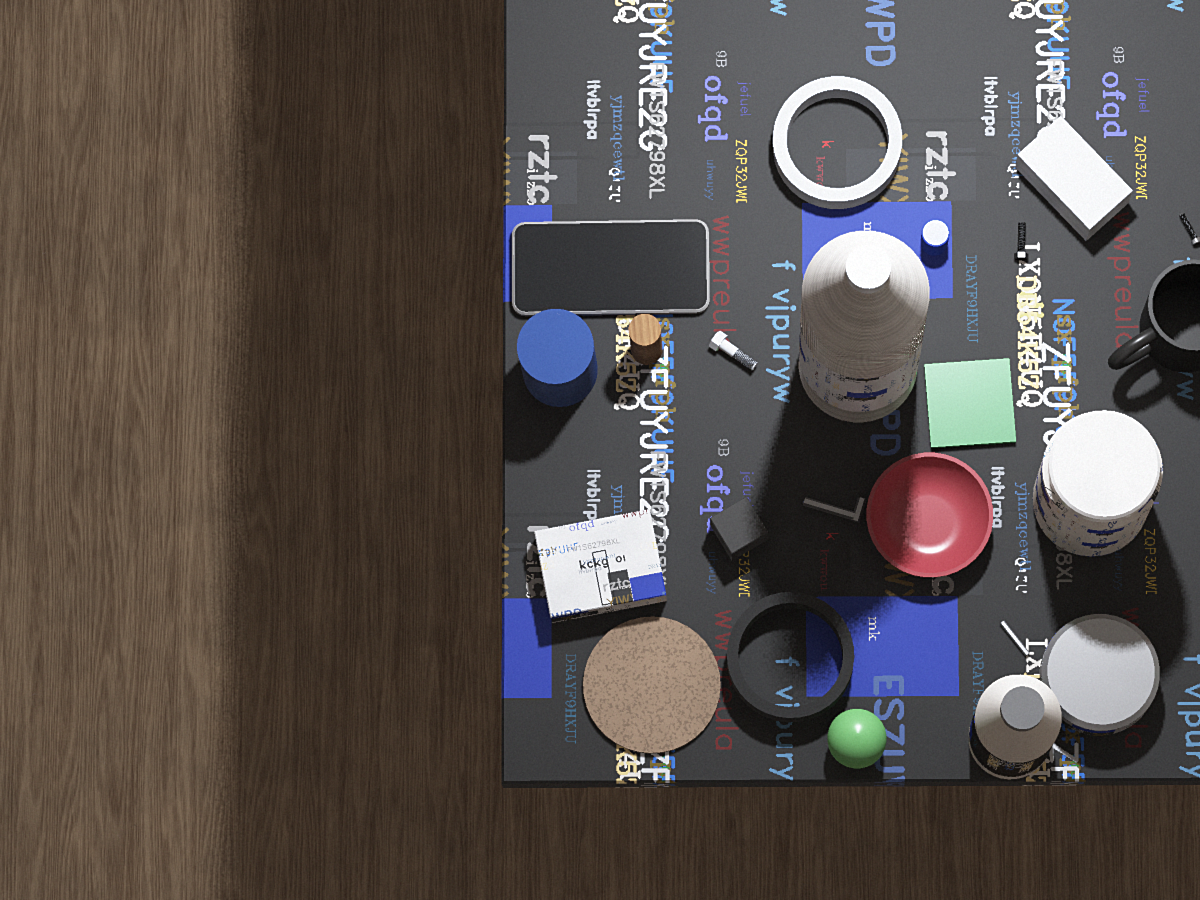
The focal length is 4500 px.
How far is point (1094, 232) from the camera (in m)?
3.333
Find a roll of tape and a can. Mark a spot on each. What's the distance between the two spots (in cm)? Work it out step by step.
Roll of tape: pixel (808, 606), depth ≈ 326.9 cm
Can: pixel (1101, 673), depth ≈ 324.0 cm
Difference across the image ≈ 21.5 cm
Depth difference = 326.9 - 324.0 = 2.9 cm
Straight-line distance = √(difference across the image² + depth difference²) = √(21.5² + 2.9²) = 21.7 cm
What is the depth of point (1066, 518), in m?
3.182
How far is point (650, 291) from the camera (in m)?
3.333
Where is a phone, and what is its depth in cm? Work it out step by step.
Location: (611, 267)
Opposite edges: (512, 269), (708, 266)
Apparent size = √((708 - 512)² + (269 - 266)²) = 196 px
Physical size ≈ 14.5 cm
Distance = focal length · physical size / apparent size = 4500 · 14.5 / 196 = 332.9 cm
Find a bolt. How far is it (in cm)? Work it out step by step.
Location: (731, 350)
Opposite edges: (713, 337), (753, 367)
Apparent size = √((753 - 713)² + (367 - 337)²) = 50 px
Physical size ≈ 3.7 cm
Distance = focal length · physical size / apparent size = 4500 · 3.7 / 50 = 333.0 cm
